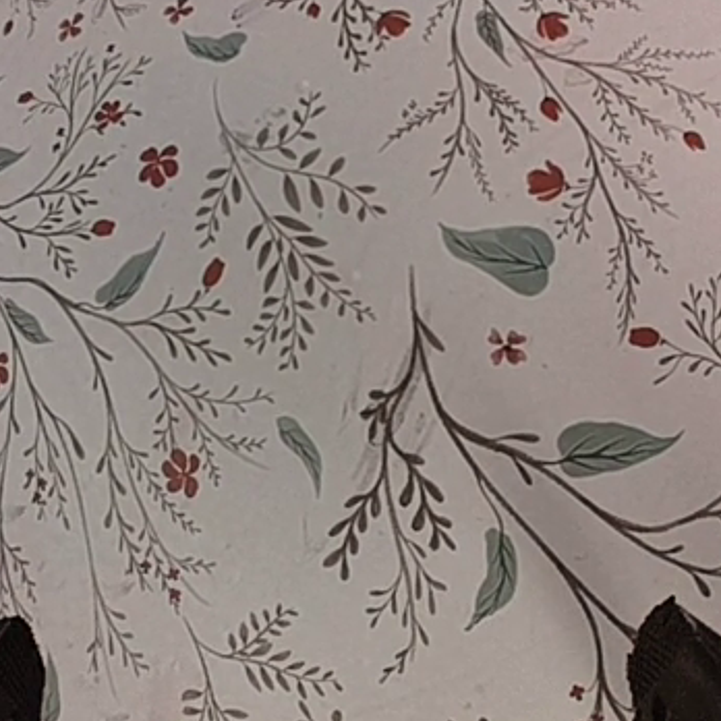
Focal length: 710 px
Right now, the floral cloth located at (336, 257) is 13cm from the gripper tips.
